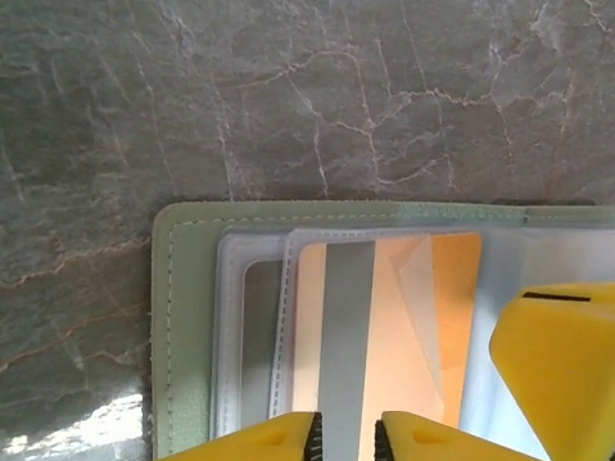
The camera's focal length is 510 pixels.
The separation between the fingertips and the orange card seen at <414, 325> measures 4.0 cm.
